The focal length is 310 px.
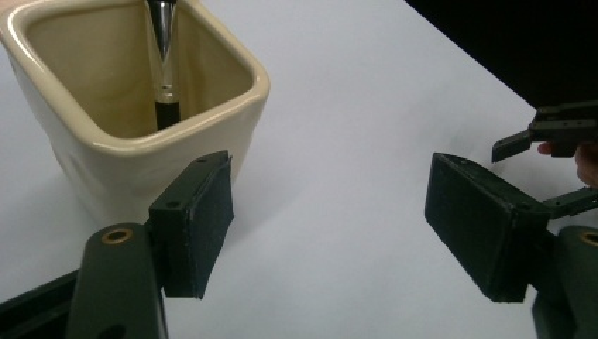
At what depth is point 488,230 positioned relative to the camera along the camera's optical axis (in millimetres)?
76

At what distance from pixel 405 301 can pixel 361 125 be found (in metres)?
0.17

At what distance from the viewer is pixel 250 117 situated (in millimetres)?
133

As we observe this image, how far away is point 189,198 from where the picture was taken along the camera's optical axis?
73 millimetres

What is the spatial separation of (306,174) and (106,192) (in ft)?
0.53

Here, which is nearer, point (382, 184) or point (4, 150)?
point (4, 150)

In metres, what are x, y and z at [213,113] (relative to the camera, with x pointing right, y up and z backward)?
(-0.033, 0.021, -0.117)

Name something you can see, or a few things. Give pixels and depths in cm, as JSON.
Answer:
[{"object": "cup", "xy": [127, 112], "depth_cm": 18.2}]

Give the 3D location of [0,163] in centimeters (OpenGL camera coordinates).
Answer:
(-18.1, 0.4, -18.5)

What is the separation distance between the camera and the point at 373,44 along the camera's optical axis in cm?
42.0

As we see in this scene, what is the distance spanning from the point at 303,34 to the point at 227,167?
1.054 feet

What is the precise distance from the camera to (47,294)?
2.38 inches

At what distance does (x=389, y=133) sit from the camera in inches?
12.90

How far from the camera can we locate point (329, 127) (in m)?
0.30

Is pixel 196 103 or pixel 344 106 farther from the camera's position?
pixel 344 106

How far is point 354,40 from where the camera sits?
0.41 m

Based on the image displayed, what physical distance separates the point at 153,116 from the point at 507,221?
0.644 feet

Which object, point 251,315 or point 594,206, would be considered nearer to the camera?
point 251,315
